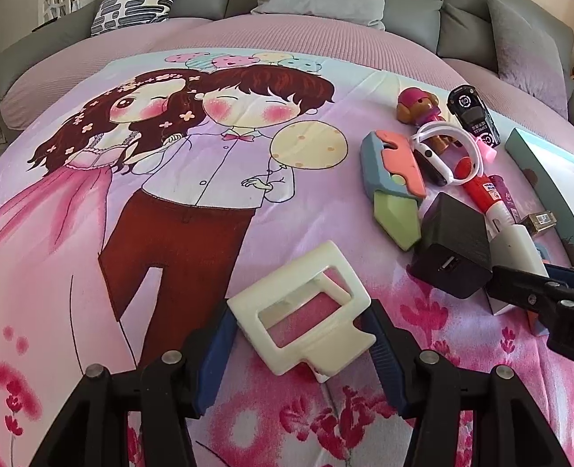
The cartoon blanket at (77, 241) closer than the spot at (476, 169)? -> Yes.
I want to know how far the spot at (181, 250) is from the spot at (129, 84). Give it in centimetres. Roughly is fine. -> 25 cm.
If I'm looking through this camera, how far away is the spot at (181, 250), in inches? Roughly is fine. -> 5 in.
